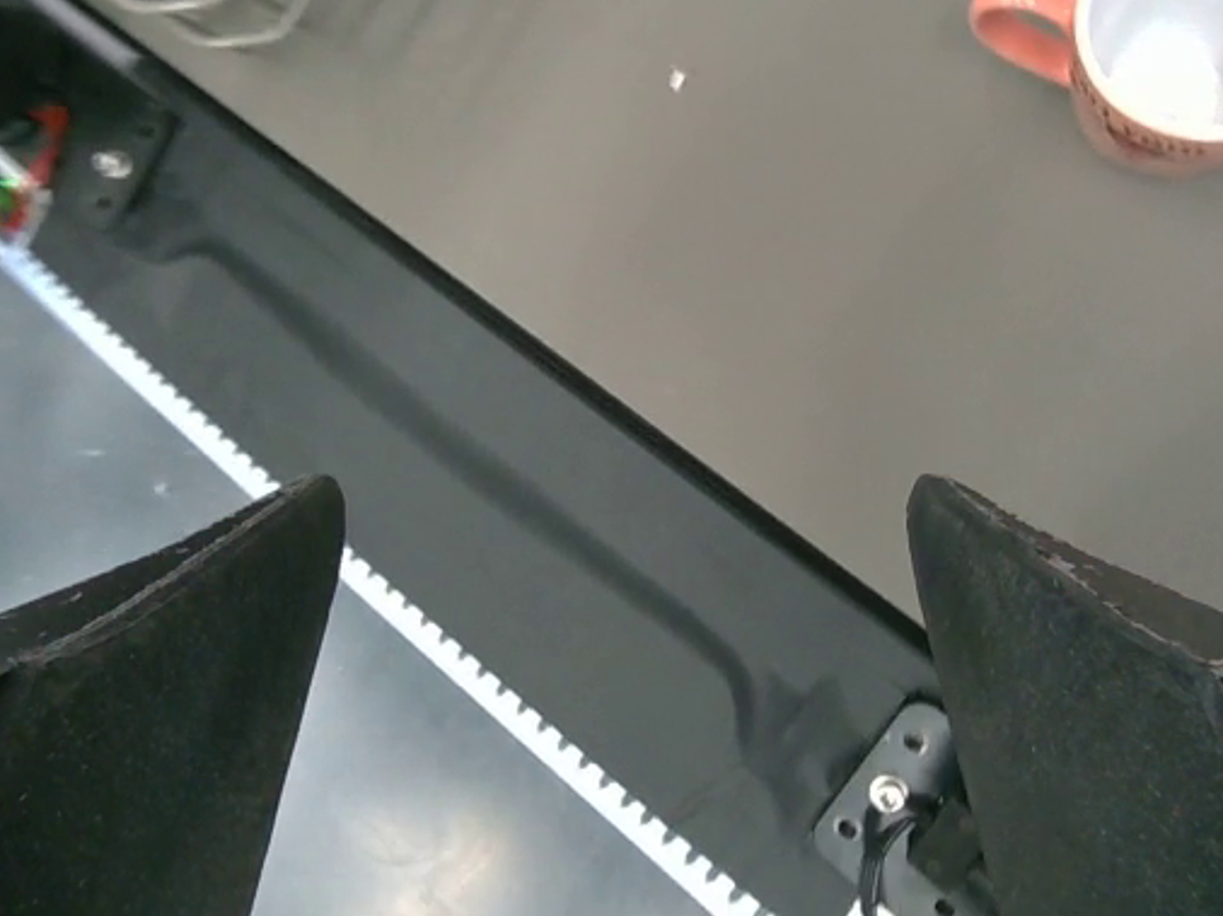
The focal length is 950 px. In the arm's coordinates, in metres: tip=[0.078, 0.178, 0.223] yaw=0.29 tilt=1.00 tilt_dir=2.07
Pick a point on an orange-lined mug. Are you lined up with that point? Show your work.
Orange-lined mug: at (1219, 18)
Where the gripper would land if it went straight down: (810, 470)
Error right in the image ≈ 0.135 m
Error up in the image ≈ 0.140 m
Image right, in the arm's axes = (cos(yaw), sin(yaw)) = (cos(0.29), sin(0.29)) = (0.958, 0.286)
Image up, in the arm's axes = (-sin(yaw), cos(yaw)) = (-0.286, 0.958)
Move = error right * image right + error up * image up = 0.135 * (0.958, 0.286) + 0.140 * (-0.286, 0.958) = (0.089, 0.173) m
New position = tip + move = (0.078, 0.178) + (0.089, 0.173) = (0.167, 0.351) m
Distance to move = sqrt(0.089^2 + 0.173^2) = 0.195 m
Lined up (within 0.02 m)? 0.195 >= 0.02, so no
